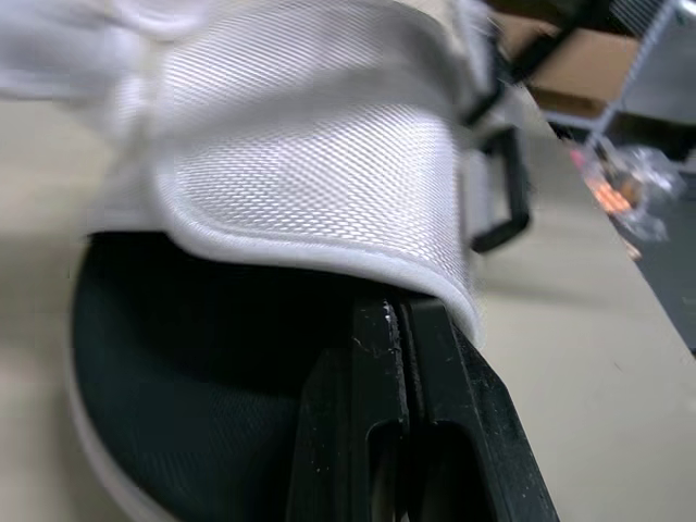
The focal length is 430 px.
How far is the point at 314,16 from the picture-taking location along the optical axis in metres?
0.123

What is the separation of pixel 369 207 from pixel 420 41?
0.061 metres

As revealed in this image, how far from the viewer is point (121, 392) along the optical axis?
9.3 cm

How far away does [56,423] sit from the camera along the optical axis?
94 mm

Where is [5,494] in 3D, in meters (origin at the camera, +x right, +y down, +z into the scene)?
(-0.069, 0.047, 0.084)

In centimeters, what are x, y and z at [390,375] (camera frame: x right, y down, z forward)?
(0.6, 1.7, 6.2)

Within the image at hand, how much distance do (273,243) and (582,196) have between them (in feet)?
0.593

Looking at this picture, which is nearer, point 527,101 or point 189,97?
point 189,97

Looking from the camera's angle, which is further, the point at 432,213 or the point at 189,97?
the point at 189,97

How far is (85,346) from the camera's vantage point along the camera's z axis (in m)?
0.099

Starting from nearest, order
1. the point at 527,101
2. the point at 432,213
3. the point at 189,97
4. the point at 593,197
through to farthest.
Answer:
the point at 432,213 → the point at 189,97 → the point at 593,197 → the point at 527,101

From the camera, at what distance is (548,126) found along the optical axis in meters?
0.257

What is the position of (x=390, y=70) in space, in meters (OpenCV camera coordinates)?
(0.011, -0.050, 0.111)

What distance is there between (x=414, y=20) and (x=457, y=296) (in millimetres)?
84

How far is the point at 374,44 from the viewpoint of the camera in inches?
4.52

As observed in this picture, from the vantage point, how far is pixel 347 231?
0.081 m

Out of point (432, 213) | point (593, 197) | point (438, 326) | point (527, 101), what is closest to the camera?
point (438, 326)

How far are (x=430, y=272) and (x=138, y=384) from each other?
6.9 cm

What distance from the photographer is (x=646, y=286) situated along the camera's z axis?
0.167 meters

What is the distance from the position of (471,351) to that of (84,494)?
0.273ft

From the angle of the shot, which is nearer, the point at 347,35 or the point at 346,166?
the point at 346,166

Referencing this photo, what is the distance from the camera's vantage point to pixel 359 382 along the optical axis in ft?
0.199

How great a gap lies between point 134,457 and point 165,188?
0.184 feet
